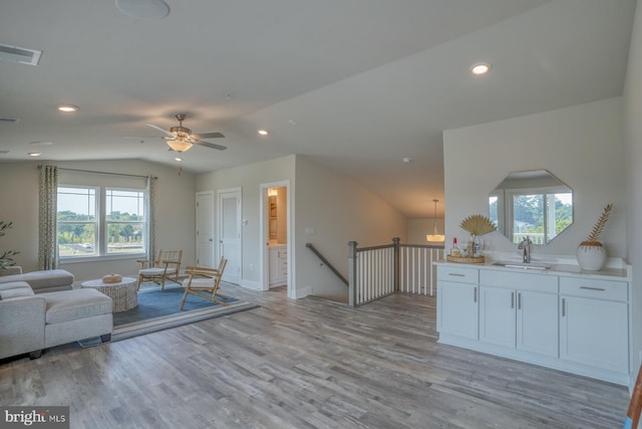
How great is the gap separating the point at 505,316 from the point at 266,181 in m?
4.69

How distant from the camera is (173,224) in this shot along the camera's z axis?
798cm

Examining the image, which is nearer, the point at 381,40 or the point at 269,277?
the point at 381,40

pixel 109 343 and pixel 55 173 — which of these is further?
pixel 55 173

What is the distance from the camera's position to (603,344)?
278cm

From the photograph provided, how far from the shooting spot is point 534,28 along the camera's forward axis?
95.5 inches

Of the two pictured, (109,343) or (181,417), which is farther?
(109,343)

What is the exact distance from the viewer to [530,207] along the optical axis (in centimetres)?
358

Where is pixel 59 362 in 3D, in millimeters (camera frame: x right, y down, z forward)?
(-2659, 1500, 3242)

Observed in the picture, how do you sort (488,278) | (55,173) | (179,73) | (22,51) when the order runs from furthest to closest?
(55,173), (488,278), (179,73), (22,51)

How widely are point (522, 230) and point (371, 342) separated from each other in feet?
7.05

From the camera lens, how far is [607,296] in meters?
2.77

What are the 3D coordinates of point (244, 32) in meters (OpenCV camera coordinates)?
(-0.55, -1.31, 2.29)

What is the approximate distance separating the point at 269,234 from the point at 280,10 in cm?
556

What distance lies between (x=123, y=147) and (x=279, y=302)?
3949 mm

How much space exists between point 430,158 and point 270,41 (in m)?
3.53

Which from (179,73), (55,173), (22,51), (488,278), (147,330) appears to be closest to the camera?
(22,51)

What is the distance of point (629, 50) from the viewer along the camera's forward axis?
2461 mm

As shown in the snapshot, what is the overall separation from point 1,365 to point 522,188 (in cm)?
575

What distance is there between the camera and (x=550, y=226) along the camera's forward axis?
11.3 feet

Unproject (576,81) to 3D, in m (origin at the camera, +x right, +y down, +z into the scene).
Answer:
(2.34, -1.21, 2.92)

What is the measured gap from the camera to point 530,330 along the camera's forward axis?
3.16 metres

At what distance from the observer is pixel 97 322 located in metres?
3.69
